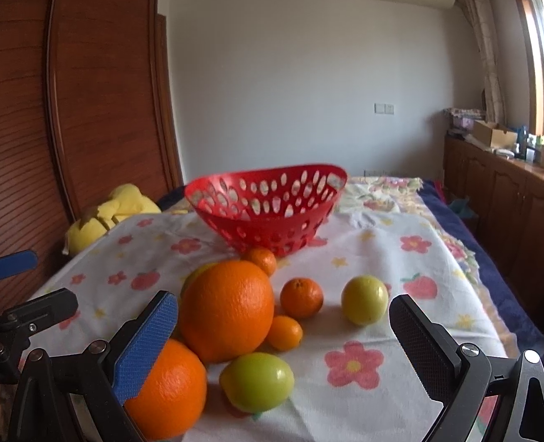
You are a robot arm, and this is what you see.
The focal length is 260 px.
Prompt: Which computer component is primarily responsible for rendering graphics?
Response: The graphics processing unit

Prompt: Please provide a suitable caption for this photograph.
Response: A robotic gripper faces an assortment of fruit on a patterned surface.

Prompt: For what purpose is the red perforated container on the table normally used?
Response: Draining or holding food

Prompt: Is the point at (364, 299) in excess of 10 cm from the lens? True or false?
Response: True.

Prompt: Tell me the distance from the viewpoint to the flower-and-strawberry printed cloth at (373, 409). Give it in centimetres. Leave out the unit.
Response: 14.9

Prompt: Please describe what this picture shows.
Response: Several orange and green round fruits and a red perforated basket rest on a patterned cloth in a room with wooden furnishings, with black gripper fingers visible at the left and right edges.

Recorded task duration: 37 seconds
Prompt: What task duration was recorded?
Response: The recorded task duration was 37 seconds.

